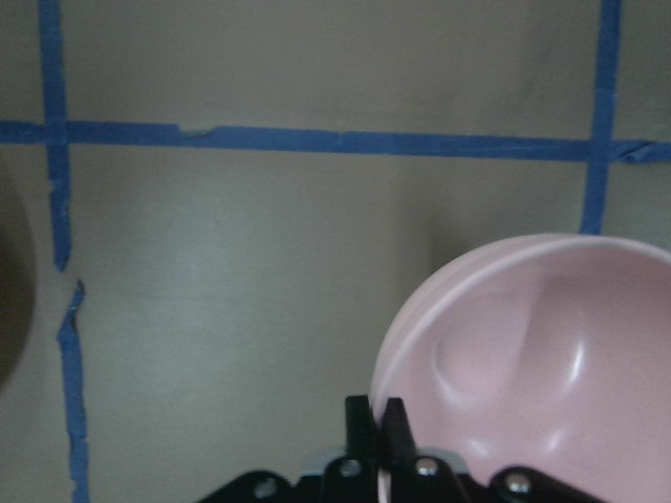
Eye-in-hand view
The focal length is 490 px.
Question: What's the distance to the spot at (226, 16) from the camera position, in mm?
Answer: 208

Question: i need the depth for the spot at (108, 393)
[mm]
Answer: 235

Question: In this picture, how far from the camera is the spot at (650, 25), in mm?
Answer: 212

Question: Distance of the spot at (284, 196) from the lens, in mm?
Answer: 221

Question: So how far away from us is the spot at (250, 121) in this picture, in mm?
Answer: 215

Question: How far away does the spot at (195, 53) sit from the point where this was shot, in mm?
Answer: 210

